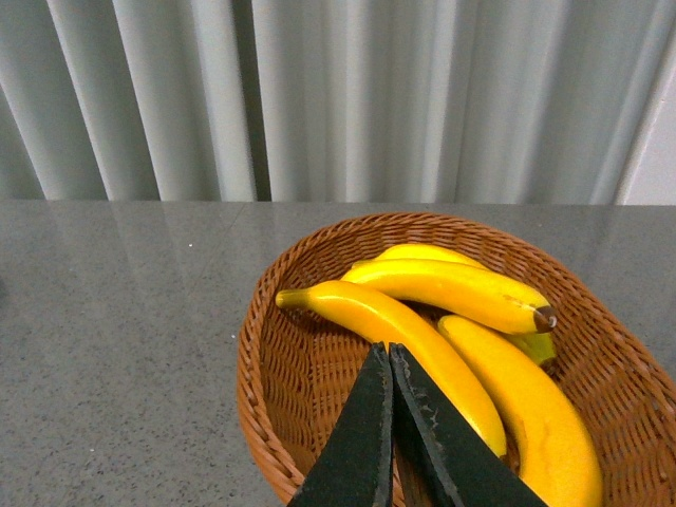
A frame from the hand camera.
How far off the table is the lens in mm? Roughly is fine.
249
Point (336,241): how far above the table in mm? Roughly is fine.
56
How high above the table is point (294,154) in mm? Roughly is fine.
67
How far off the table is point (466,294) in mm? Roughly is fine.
66
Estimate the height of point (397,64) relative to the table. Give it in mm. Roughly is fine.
186
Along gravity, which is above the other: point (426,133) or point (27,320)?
point (426,133)
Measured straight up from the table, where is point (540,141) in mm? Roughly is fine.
87
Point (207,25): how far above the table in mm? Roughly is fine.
236
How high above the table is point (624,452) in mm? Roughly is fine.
30
